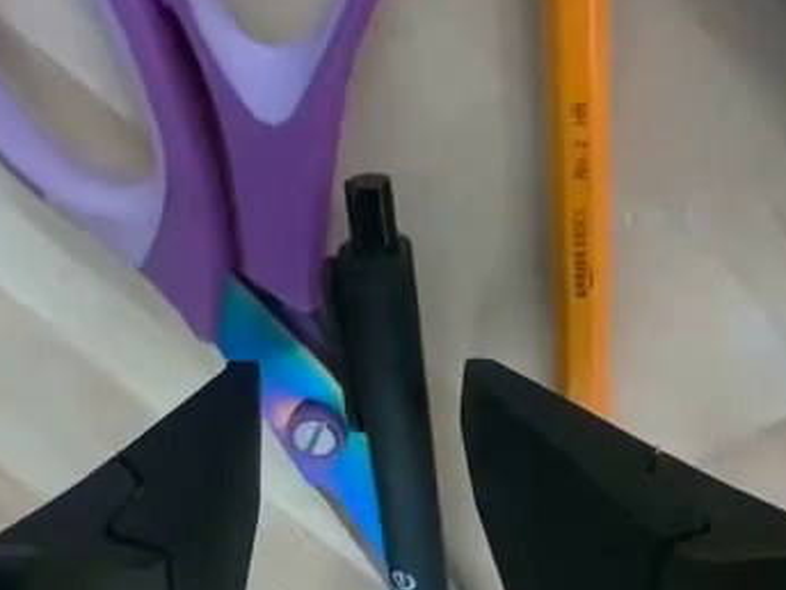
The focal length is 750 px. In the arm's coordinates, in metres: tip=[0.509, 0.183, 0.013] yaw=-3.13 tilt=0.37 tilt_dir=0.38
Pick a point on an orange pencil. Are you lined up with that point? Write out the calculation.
Orange pencil: at (574, 138)
Spot straight below the gripper: (379, 393)
Error right in the picture ≈ 0.020 m
Error up in the picture ≈ 0.039 m
Picture right, in the arm's axes = (cos(yaw), sin(yaw)) = (cos(-3.13), sin(-3.13)) = (-1.000, -0.012)
Picture up, in the arm's axes = (-sin(yaw), cos(yaw)) = (0.012, -1.000)
Move = error right × picture right + error up × picture up = 0.020 × (-1.000, -0.012) + 0.039 × (0.012, -1.000) = (-0.020, -0.039) m
Goal = tip + move = (0.509, 0.183) + (-0.020, -0.039) = (0.489, 0.144) m
Distance to move = √((-0.020)² + (-0.039)²) = 0.044 m
Lined up (within 0.02 m)? 0.044 ≥ 0.02, so no
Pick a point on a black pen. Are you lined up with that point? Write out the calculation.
Black pen: at (382, 435)
Spot straight below the gripper: (379, 393)
Error right in the picture ≈ 0.001 m
Error up in the picture ≈ -0.008 m
Picture right, in the arm's axes = (cos(yaw), sin(yaw)) = (cos(-3.13), sin(-3.13)) = (-1.000, -0.012)
Picture up, in the arm's axes = (-sin(yaw), cos(yaw)) = (0.012, -1.000)
Move = error right × picture right + error up × picture up = 0.001 × (-1.000, -0.012) + (-0.008) × (0.012, -1.000) = (-0.001, 0.008) m
Goal = tip + move = (0.509, 0.183) + (-0.001, 0.008) = (0.508, 0.191) m
Distance to move = √((-0.001)² + 0.008²) = 0.008 m
Lined up (within 0.02 m)? 0.008 < 0.02, so yes
